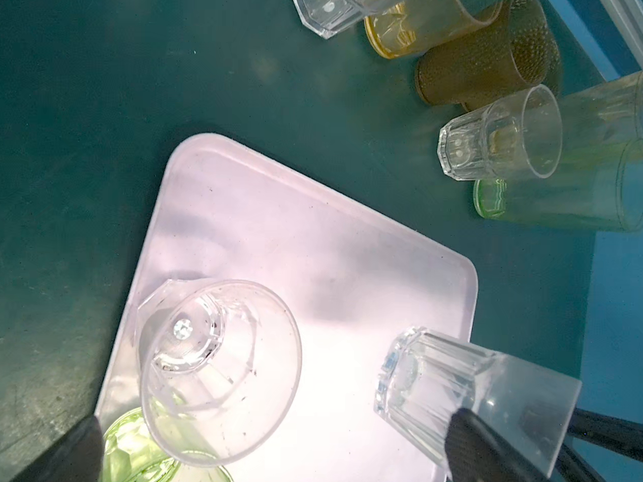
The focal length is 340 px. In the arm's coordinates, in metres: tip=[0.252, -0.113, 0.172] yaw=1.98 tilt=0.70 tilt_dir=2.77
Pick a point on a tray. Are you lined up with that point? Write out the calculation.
Tray: at (245, 220)
Going straight down, the gripper lands at: (152, 315)
Error right in the picture ≈ 0.069 m
Error up in the picture ≈ 0.059 m
Picture right, in the arm's axes = (cos(yaw), sin(yaw)) = (cos(1.98), sin(1.98)) = (-0.398, 0.917)
Picture up, in the arm's axes = (-sin(yaw), cos(yaw)) = (-0.917, -0.398)
Move = error right × picture right + error up × picture up = 0.069 × (-0.398, 0.917) + 0.059 × (-0.917, -0.398) = (-0.082, 0.040) m
Target = tip + move = (0.252, -0.113) + (-0.082, 0.040) = (0.170, -0.073) m
Distance to move = √((-0.082)² + 0.040²) = 0.091 m
Lined up (within 0.02 m)? 0.091 ≥ 0.02, so no
